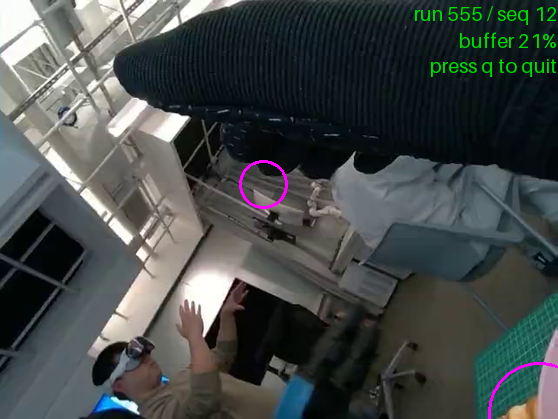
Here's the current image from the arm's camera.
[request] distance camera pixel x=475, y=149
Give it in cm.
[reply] 6.0cm.
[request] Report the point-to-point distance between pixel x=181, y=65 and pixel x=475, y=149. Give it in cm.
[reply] 6.0cm.
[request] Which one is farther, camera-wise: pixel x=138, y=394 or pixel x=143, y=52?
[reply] Pixel x=138, y=394.
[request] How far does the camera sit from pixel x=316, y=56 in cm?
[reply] 6.3cm.
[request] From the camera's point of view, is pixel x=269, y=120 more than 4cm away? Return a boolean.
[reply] True
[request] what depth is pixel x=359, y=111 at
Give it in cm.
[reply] 6.4cm.
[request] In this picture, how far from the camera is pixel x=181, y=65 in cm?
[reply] 7.4cm.
